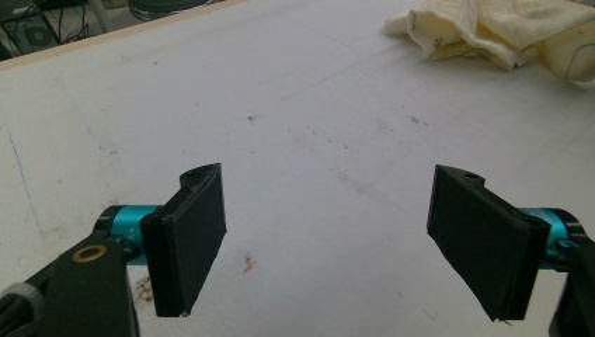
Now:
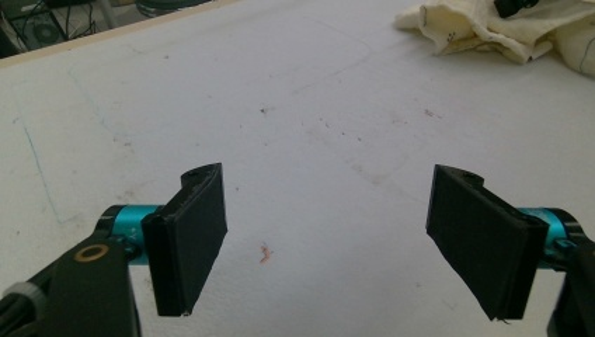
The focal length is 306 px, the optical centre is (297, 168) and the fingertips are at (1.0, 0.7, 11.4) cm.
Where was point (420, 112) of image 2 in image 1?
[407, 119]
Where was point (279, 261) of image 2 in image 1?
[263, 271]
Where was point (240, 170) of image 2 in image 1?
[226, 179]
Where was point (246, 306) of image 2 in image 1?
[228, 318]
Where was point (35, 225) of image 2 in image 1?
[17, 236]
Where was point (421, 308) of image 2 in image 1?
[402, 318]
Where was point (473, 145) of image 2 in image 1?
[458, 152]
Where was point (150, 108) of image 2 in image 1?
[138, 116]
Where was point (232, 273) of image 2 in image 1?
[215, 283]
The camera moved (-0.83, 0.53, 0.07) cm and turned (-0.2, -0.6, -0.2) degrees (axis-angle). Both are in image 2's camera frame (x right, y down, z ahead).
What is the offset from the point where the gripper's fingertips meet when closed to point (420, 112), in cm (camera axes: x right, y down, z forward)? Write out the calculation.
Match in image 1: (407, 119)
Lens distortion: small
With the camera's turn undone = (407, 119) rotated by (0.2, 0.6, 0.2) degrees = (411, 118)
Shift in x = 411 − 420 = -9 px, too small to triangulate
Depth ≈ 27.3 cm
Right of the camera ≈ 11.1 cm
Down from the camera ≈ -5.1 cm
Offset = (right, down, depth) − fingertips = (11.1, -5.1, 27.3) − (1.0, 0.7, 11.4) = (10.1, -5.8, 15.9) cm
Is that point where the fingertips would close? no
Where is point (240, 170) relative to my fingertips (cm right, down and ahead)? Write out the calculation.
Match in image 1: (226, 179)
Lens distortion: small
With the camera's turn undone = (226, 179) rotated by (0.2, 0.6, 0.2) degrees = (229, 178)
Shift in x = 229 − 240 = -11 px
Pixels from centre = 229 − 297 = -68 px
Depth = (focal length × move right − pixels from centre × move ahead) ÷ shift = (306 × (-0.83) − (-68) × 0.07) ÷ (-11) = (-253.98 − (-4.76)) ÷ (-11) = -249.22 ÷ (-11) = 22.7 cm
Right of the camera = (x − centre x) × depth ÷ focal length = (240 − 297) × 22.7 ÷ 306 = -4.2 cm
Down from the camera = (y − centre y) × depth ÷ focal length = (170 − 168) × 22.7 ÷ 306 = 0.1 cm
Offset = (right, down, depth) − fingertips = (-4.2, 0.1, 22.7) − (1.0, 0.7, 11.4) = (-5.2, -0.6, 11.3) cm
Is that point where the fingertips would close? no
